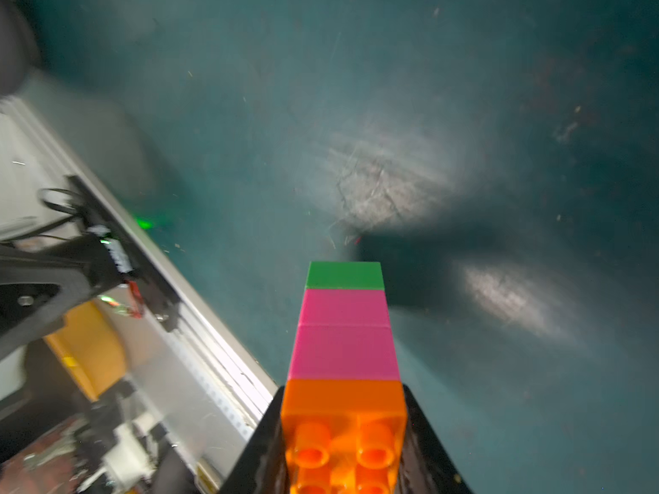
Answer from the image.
Report the point-to-point distance between the orange brick at (345, 415) and the spot at (468, 359).
(A) 8.8 cm
(B) 5.7 cm
-> A
Report the point-to-point distance between the spot at (311, 39) and the spot at (288, 37).
-> 1.3 cm
Report the point-to-point distance between the spot at (148, 197) and the spot at (480, 196).
(A) 189.8 cm
(B) 26.2 cm
(C) 98.0 cm
(D) 50.6 cm
-> B
Report the point-to-point distance between the spot at (654, 350) and the spot at (141, 251).
(A) 36.5 cm
(B) 70.8 cm
(C) 137.2 cm
-> A
